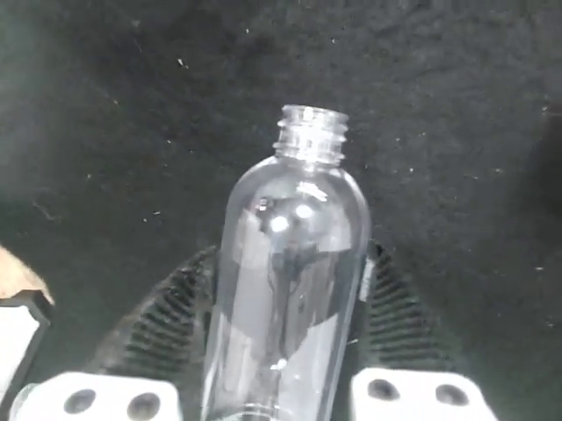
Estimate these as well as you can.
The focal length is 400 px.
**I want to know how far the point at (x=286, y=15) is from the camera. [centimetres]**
roughly 13.3 cm

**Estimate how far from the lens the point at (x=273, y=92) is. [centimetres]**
roughly 13.8 cm

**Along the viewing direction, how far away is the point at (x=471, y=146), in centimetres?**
roughly 14.2 cm

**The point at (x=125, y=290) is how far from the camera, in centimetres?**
roughly 15.5 cm

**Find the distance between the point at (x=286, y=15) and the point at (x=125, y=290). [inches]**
roughly 4.6 in

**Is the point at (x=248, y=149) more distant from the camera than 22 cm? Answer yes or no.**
no

